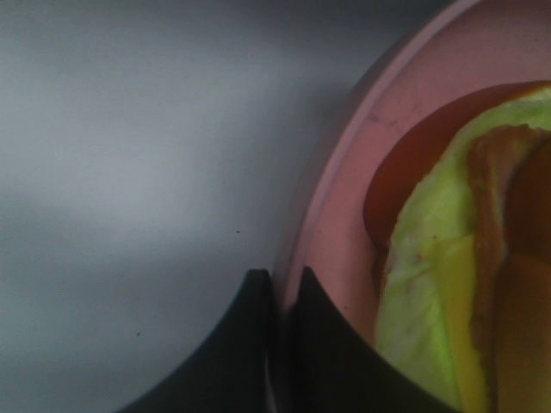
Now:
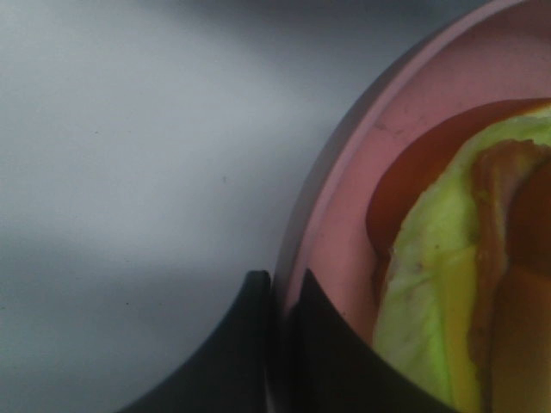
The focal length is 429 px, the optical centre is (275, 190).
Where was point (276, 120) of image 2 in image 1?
[46, 138]
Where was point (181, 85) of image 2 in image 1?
out of view
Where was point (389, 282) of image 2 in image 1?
moved
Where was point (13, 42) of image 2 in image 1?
out of view
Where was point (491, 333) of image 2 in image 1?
moved
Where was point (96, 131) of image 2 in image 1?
out of view
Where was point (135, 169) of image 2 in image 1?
out of view
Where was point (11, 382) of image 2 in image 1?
out of view
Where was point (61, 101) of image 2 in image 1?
out of view
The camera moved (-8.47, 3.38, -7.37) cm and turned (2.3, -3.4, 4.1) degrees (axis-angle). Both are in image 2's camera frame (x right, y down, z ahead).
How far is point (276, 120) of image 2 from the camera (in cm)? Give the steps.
In image 1: (46, 138)
Lens distortion: small
Without the rotation = (46, 138) rotated by (-2.3, 3.4, -4.1) degrees = (76, 172)
Shift in x = 76 - 276 = -200 px
Pixels from centre = 76 - 275 = -199 px
Depth = (focal length · move right - pixels from centre · move ahead) / shift = (429 · (-8.47) - (-199) · (-7.37)) / (-200) = (-3633.63 - 1466.63) / (-200) = -5100.26 / (-200) = 25.5 cm
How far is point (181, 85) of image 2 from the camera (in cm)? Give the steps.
In image 1: out of view, so can't triangulate
Depth by eye ≈ 22.7 cm
